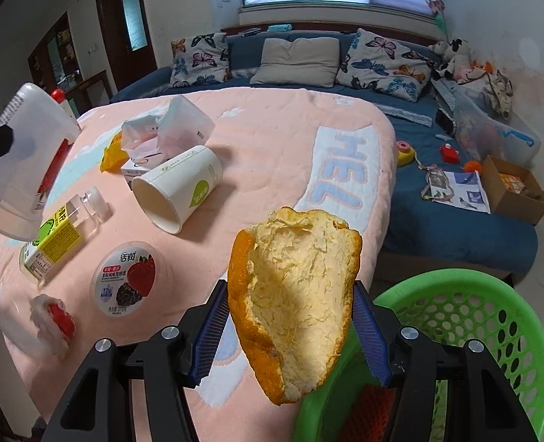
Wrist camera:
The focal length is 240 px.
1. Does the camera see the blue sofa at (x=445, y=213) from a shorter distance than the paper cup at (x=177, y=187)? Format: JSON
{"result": false}
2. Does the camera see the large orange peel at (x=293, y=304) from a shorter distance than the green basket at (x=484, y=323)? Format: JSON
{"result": true}
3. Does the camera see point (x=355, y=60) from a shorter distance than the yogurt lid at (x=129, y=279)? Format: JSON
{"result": false}
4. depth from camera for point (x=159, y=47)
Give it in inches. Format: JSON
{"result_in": 72.1}
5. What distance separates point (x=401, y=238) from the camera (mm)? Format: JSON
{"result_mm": 617}
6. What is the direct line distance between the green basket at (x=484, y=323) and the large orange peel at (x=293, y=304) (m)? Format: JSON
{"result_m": 0.245}
